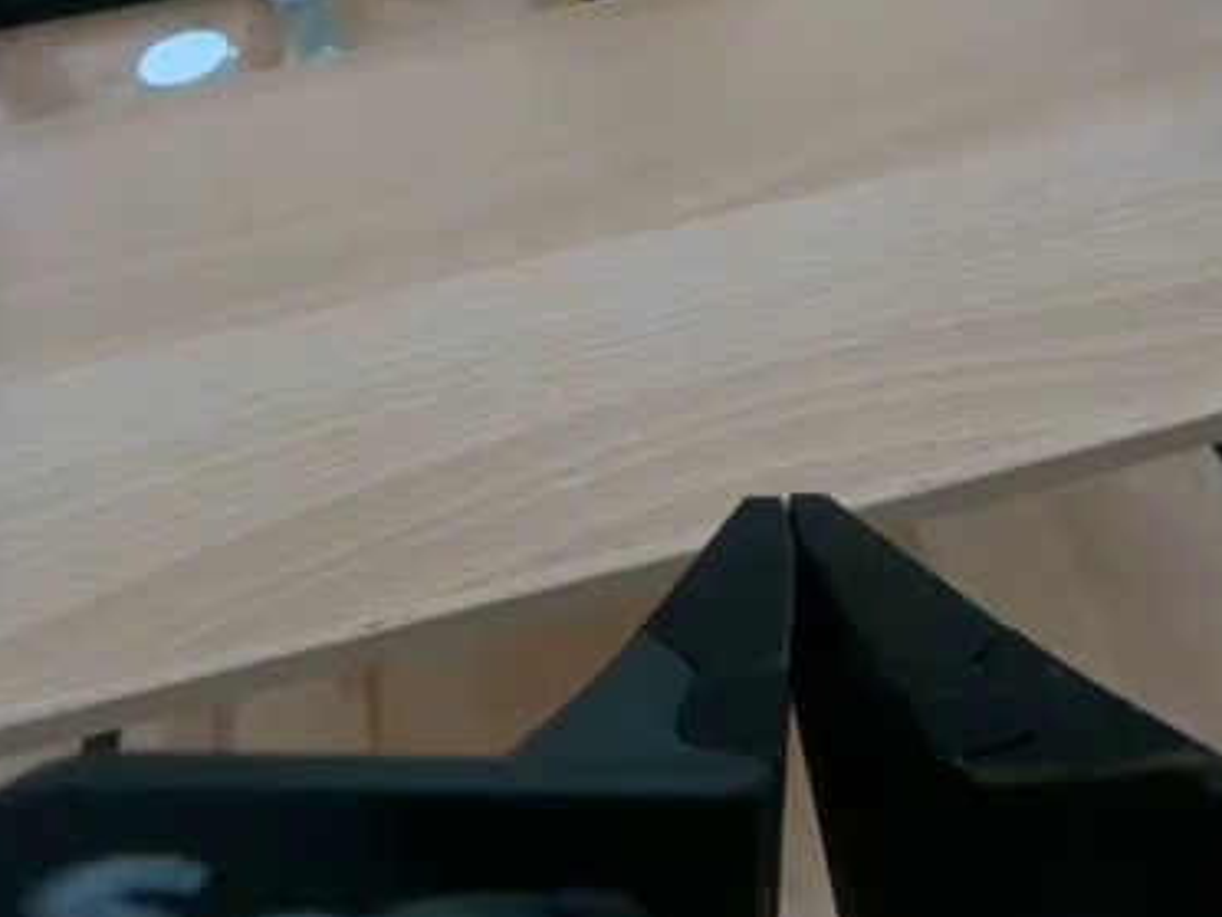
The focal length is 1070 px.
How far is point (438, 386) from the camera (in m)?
0.232
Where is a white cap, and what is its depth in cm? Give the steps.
Location: (188, 57)
Edges: (136, 74), (230, 45)
Apparent size = √((230 - 136)² + (74 - 45)²) = 98 px
True size ≈ 3.9 cm
Depth = focal length × true size / apparent size = 1070 × 3.9 / 98 = 42.6 cm
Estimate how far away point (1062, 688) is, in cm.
6.5
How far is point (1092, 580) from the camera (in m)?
0.347
